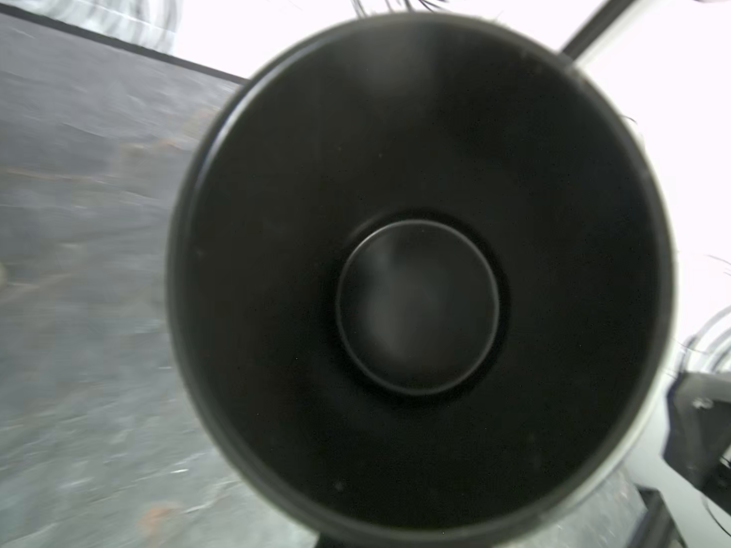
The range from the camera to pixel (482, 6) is 0.51 m.
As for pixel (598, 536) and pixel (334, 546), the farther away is pixel (598, 536).
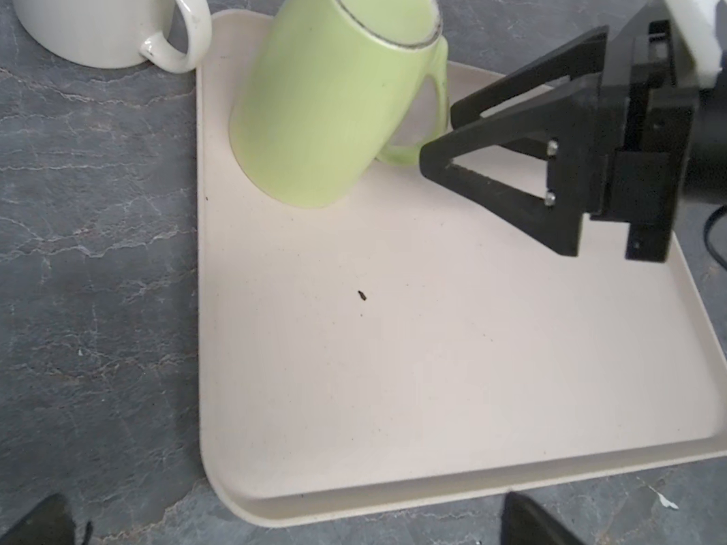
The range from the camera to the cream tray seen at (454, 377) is 0.28 m.
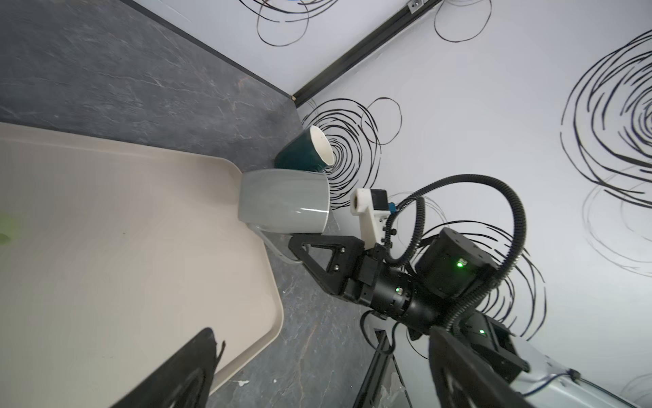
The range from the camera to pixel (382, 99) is 0.65 m.
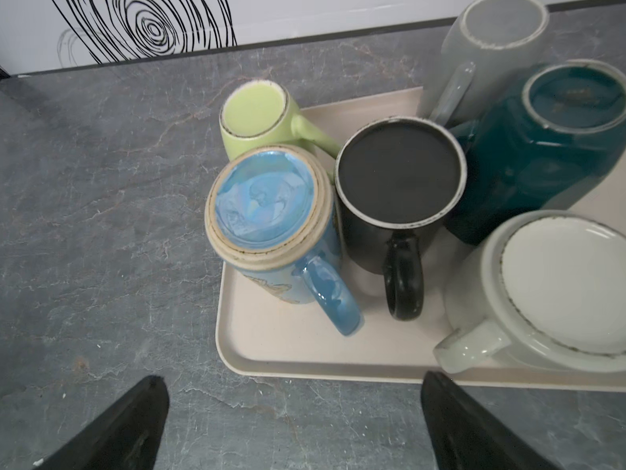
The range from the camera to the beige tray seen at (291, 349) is 0.24 m.
